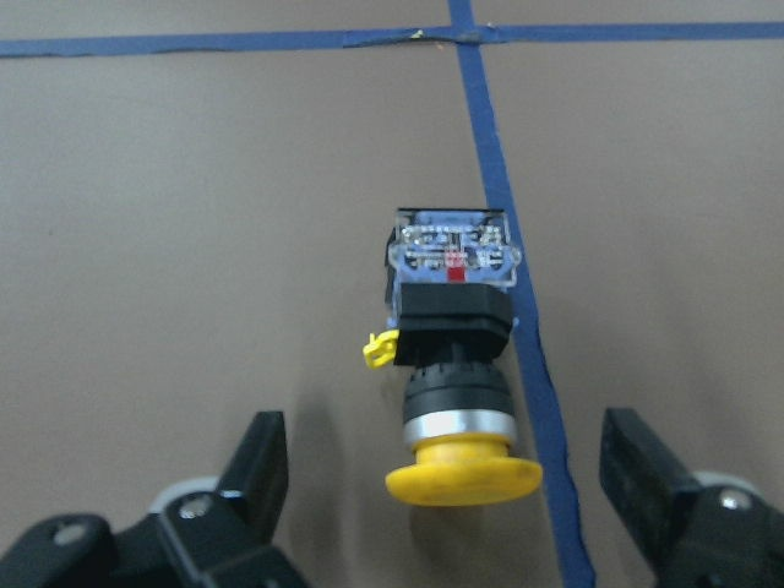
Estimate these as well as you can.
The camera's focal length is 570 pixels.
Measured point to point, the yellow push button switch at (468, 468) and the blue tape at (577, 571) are 5.4 cm apart.
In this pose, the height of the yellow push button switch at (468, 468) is 3.5 cm.
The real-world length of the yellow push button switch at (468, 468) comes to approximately 3.3 cm.
